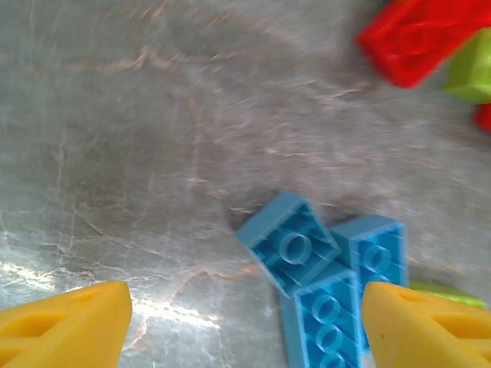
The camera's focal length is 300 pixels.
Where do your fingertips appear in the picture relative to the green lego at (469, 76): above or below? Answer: below
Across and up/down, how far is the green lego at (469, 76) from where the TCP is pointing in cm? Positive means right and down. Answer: [12.0, -5.4]
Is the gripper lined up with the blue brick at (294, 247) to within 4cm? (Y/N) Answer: Y
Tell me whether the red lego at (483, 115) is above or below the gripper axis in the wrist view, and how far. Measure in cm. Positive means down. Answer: -3.1
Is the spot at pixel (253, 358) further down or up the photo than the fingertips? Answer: down
